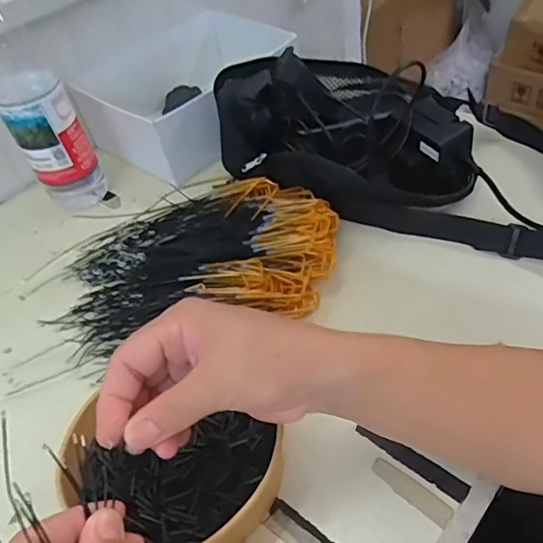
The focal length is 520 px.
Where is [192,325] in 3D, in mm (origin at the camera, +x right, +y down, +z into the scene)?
(-40, 30, 277)

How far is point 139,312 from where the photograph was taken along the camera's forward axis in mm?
458

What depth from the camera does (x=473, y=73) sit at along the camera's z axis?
1535 millimetres

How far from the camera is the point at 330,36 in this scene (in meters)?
0.907

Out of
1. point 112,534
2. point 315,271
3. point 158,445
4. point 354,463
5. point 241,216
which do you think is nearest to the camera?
point 112,534

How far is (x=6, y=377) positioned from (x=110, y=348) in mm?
86

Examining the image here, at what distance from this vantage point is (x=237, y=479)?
0.325m

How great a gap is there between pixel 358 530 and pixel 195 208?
326mm

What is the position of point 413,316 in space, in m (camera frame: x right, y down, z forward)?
(0.125, 0.041, 0.438)

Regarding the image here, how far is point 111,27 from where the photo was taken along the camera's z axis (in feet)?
2.137

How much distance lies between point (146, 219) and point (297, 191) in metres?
0.146

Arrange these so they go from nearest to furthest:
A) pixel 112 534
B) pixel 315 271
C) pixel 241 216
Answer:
pixel 112 534
pixel 315 271
pixel 241 216

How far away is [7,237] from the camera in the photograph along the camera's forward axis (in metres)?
0.592

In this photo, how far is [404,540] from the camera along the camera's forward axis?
305 millimetres

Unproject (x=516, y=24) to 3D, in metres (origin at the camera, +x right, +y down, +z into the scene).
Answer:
(0.638, -0.631, 1.343)

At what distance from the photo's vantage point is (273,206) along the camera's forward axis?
507mm

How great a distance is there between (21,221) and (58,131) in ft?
0.404

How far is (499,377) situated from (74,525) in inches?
9.43

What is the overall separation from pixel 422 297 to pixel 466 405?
0.179m

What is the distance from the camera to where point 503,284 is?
443 mm

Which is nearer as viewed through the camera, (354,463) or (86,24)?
(354,463)

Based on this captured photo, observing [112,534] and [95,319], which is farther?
[95,319]

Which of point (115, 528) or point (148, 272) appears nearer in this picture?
point (115, 528)
